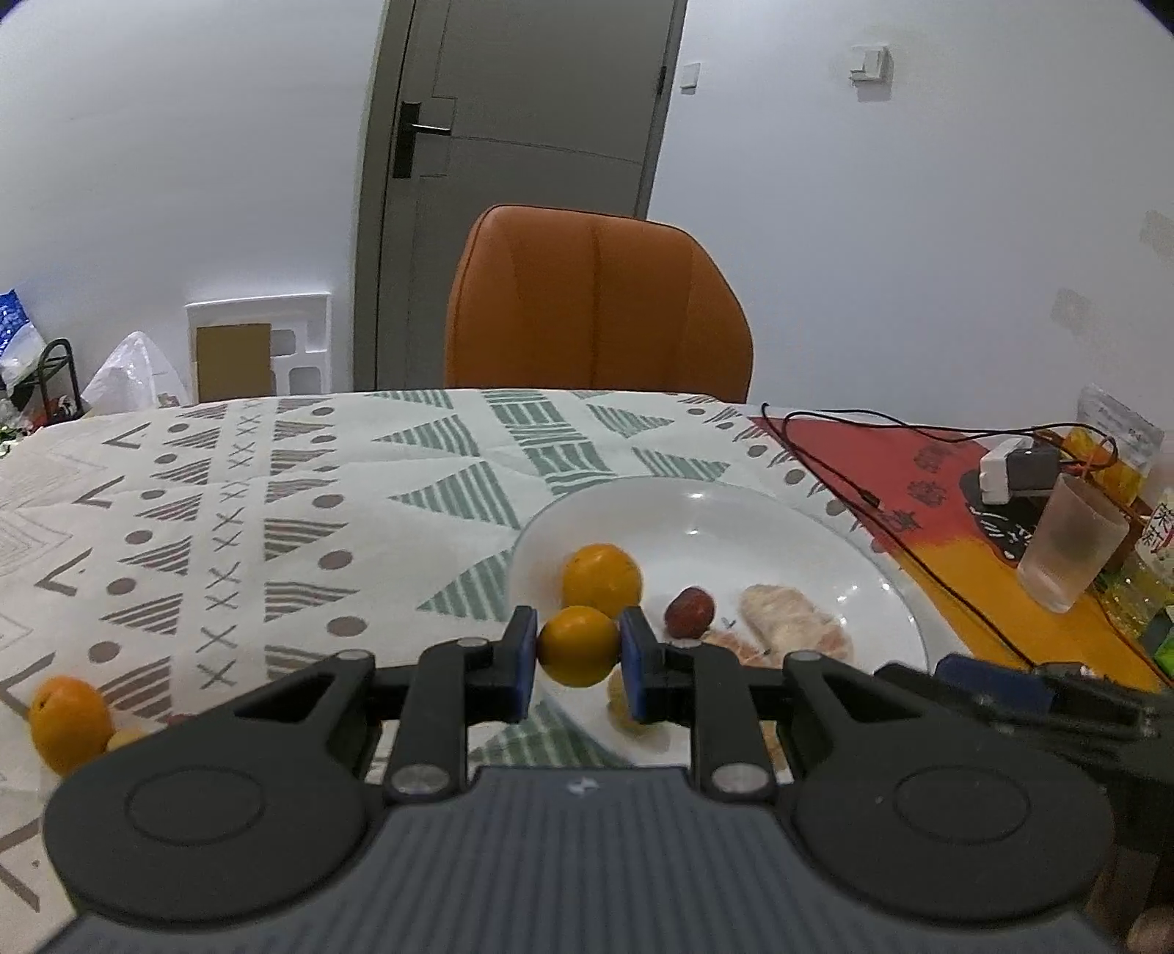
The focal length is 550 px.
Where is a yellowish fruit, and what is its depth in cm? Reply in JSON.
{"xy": [577, 641], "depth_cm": 12.8}
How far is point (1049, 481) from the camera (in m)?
0.445
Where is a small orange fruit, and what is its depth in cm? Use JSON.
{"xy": [601, 577], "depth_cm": 24.3}
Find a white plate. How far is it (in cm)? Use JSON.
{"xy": [719, 538], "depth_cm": 31.0}
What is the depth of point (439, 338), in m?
1.609
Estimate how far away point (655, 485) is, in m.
0.314
